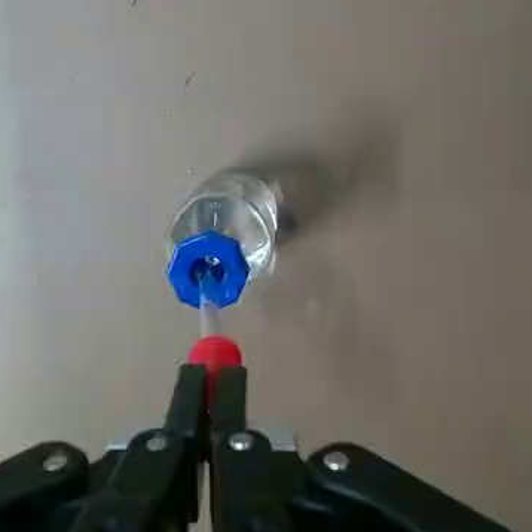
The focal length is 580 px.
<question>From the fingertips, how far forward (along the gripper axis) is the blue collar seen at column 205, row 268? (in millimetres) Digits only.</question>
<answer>108</answer>
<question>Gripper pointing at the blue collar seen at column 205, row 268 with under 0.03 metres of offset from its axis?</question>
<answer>yes</answer>
